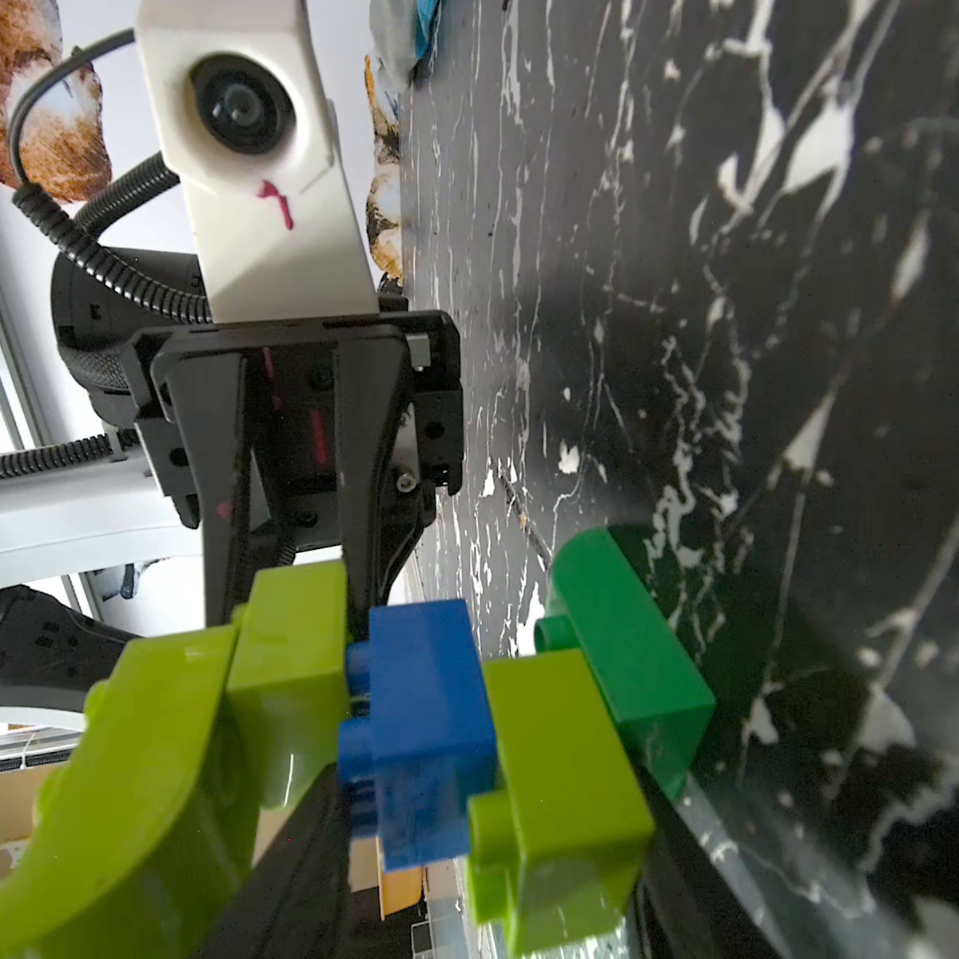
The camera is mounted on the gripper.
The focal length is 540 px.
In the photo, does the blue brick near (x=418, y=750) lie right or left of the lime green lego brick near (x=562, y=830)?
left
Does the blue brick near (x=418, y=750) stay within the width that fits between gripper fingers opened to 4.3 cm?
yes
